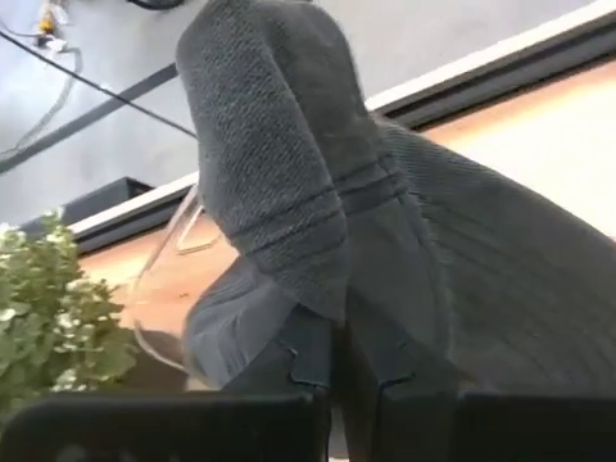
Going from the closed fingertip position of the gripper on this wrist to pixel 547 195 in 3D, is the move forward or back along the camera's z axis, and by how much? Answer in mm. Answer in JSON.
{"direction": "forward", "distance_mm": 148}

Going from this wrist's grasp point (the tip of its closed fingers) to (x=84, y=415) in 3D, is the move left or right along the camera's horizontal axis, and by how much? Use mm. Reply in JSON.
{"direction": "left", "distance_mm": 24}

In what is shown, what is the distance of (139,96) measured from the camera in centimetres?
178.6

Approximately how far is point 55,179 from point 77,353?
2077 mm

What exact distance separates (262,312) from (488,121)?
243mm

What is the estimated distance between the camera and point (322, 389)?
0.058m

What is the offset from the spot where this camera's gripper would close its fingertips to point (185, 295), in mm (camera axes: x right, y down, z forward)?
(-109, 35, 236)

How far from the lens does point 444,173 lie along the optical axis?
0.115 meters

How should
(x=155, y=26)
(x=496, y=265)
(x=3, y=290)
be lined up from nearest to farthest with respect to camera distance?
1. (x=496, y=265)
2. (x=3, y=290)
3. (x=155, y=26)

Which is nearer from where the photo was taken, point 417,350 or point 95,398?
point 95,398

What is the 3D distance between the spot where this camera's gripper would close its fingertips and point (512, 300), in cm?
5.1

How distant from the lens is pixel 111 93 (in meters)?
1.857

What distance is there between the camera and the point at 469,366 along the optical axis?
0.371ft

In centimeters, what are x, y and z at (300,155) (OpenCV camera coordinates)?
(-0.2, -1.6, 8.7)

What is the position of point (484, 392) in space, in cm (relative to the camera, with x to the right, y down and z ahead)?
(1.6, 1.5, 3.9)

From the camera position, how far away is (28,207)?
6.513ft

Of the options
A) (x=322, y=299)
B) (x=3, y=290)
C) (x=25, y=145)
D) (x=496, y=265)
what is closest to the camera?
(x=322, y=299)

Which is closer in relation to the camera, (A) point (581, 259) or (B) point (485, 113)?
(A) point (581, 259)

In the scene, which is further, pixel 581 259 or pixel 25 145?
pixel 25 145

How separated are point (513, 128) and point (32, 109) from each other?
251.8 centimetres

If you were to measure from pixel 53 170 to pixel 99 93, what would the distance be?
1.440 feet

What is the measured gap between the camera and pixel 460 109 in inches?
11.31

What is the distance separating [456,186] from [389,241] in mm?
28

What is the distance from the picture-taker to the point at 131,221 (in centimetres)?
39.1

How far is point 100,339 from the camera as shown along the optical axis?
0.209 metres

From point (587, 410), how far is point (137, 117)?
6.450ft

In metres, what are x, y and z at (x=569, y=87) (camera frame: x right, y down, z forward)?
(0.162, -0.089, 0.266)
